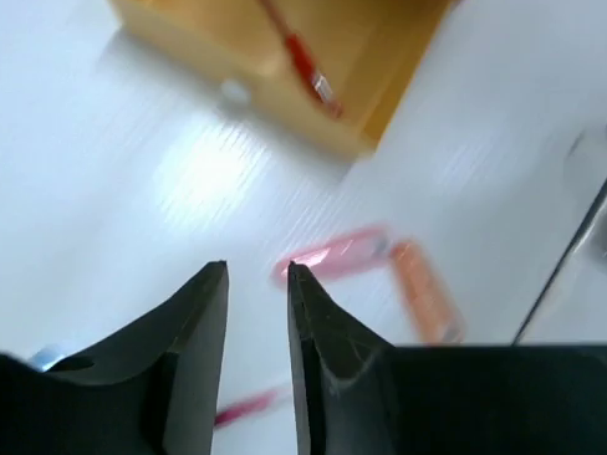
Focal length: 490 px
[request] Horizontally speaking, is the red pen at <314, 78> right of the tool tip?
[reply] yep
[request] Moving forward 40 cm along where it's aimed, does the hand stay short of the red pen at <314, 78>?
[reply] nope
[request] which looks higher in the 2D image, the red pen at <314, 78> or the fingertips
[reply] the red pen at <314, 78>
